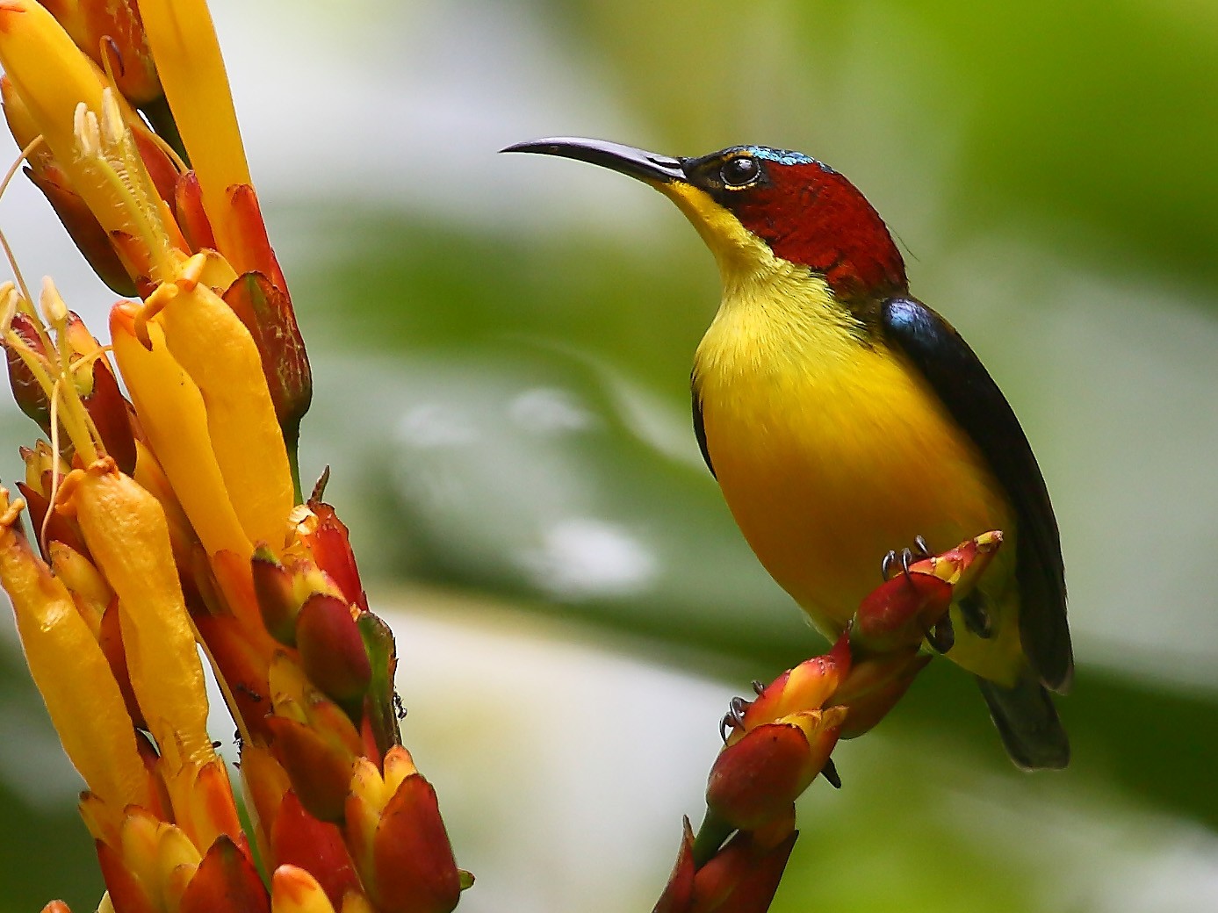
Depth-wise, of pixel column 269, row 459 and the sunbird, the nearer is pixel column 269, row 459.
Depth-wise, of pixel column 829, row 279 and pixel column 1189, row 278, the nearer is pixel column 829, row 279.
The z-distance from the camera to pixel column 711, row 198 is 21.6 cm.
